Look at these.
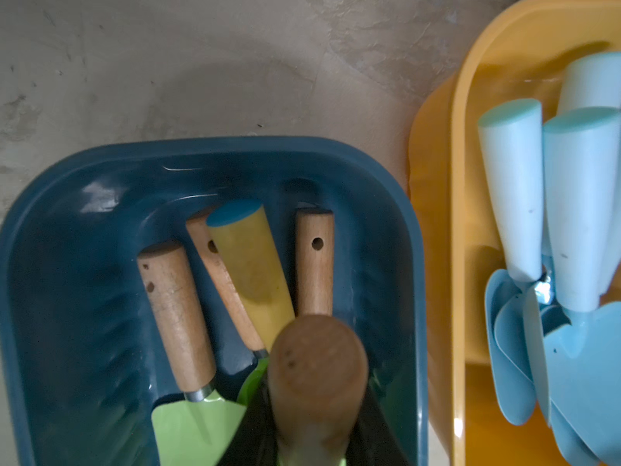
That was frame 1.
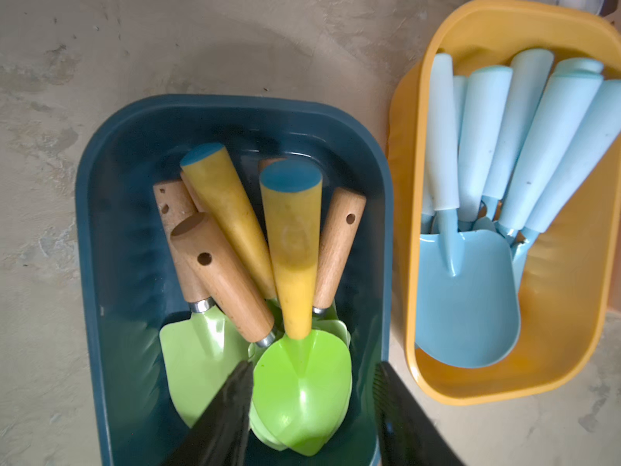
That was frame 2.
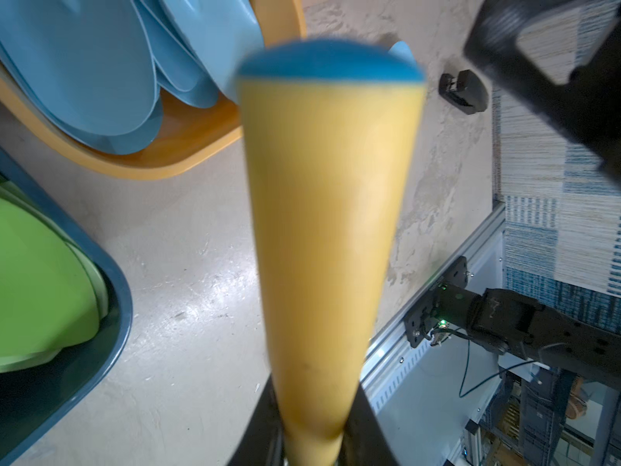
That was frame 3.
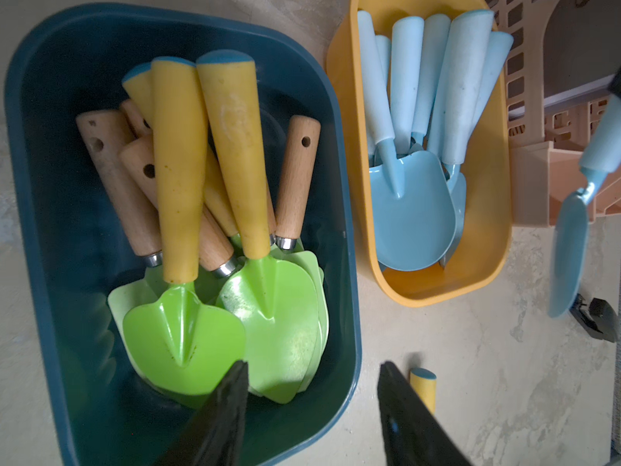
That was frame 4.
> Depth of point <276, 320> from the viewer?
0.185 metres
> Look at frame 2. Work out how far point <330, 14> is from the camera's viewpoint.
0.186 metres
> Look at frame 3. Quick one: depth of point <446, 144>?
0.409 metres
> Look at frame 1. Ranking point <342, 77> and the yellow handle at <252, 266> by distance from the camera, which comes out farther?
point <342, 77>
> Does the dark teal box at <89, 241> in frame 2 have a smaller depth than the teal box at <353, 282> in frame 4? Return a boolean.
true
